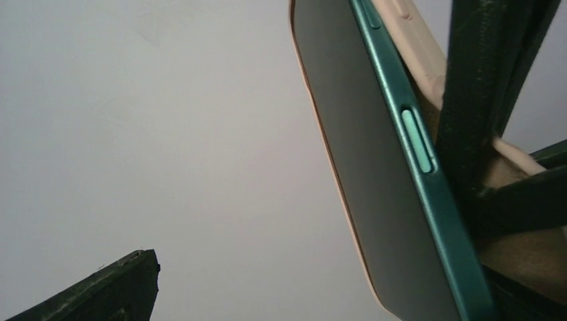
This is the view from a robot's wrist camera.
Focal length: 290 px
(1) Determine the distance from the point at (100, 274) to the point at (203, 193). In millimetres, please.
Solution: 337 mm
(2) Tell me the distance from the camera to the point at (538, 32). In millimetres, please.
Solution: 61 mm
(3) distance the point at (545, 166) and the point at (328, 177)
In millimetres, please.
Solution: 315 mm
(4) Need the closer of the point at (328, 177) and the point at (100, 274) to the camera.
Solution: the point at (100, 274)
(5) Range to the point at (33, 31) in millimetres?
Solution: 429 mm
